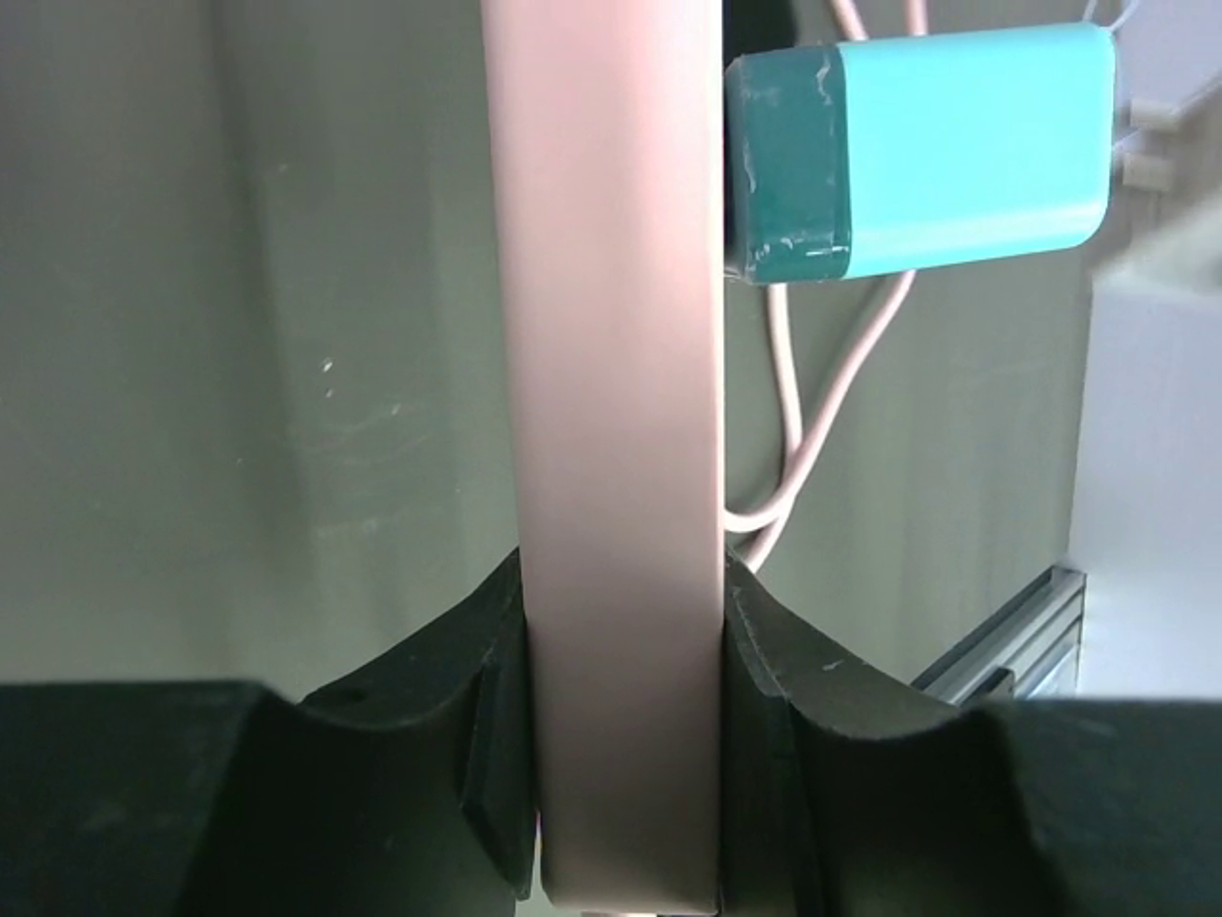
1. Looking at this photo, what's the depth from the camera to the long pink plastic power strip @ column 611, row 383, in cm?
9.0
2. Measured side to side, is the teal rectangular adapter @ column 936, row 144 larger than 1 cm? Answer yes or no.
yes
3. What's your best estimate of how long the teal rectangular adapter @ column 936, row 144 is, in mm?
45
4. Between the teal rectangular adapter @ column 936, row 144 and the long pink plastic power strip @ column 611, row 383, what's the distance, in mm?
46
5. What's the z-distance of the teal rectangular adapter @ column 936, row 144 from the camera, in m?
0.084
